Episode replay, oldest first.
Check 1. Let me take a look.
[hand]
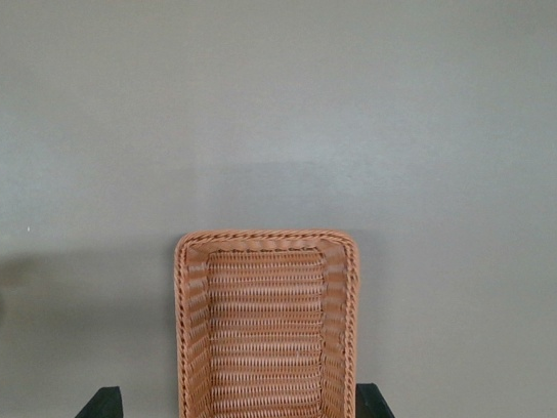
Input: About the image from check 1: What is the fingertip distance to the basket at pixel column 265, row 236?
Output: About 37.0 centimeters
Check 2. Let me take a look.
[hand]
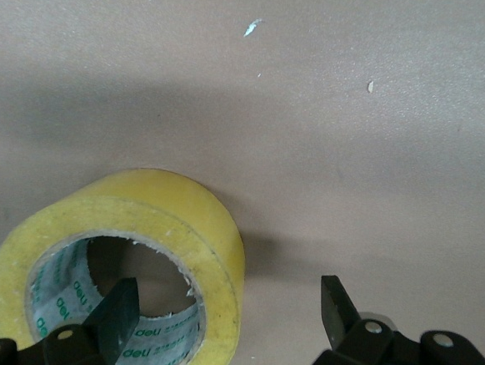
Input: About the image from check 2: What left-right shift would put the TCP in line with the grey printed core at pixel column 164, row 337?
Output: Left: 3.6 centimeters
